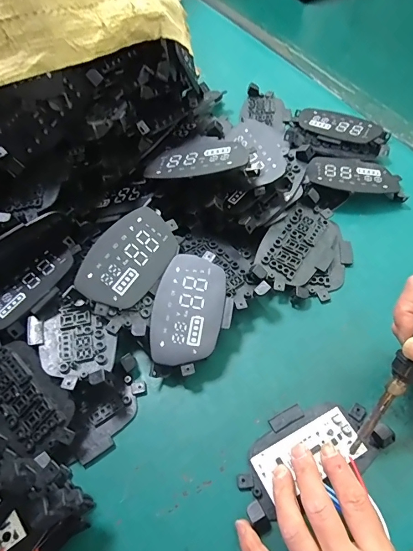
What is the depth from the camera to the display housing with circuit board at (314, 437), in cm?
28.1
